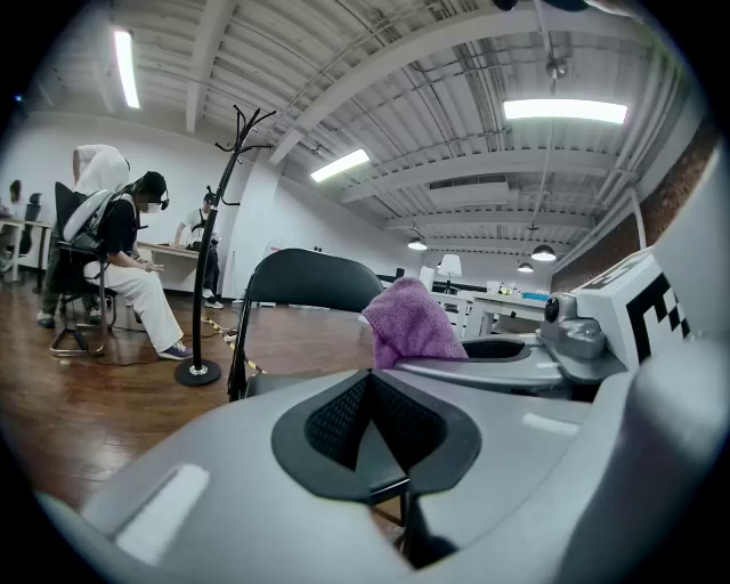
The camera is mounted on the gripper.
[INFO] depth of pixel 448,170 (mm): 2249
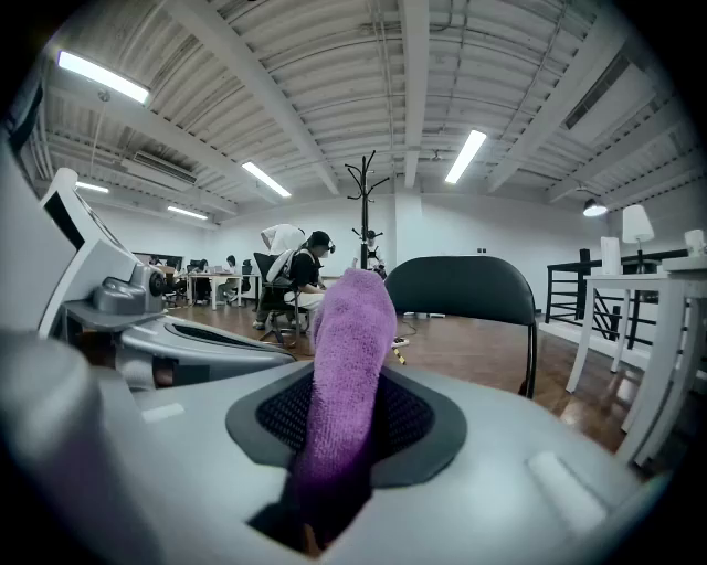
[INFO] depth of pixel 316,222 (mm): 3503
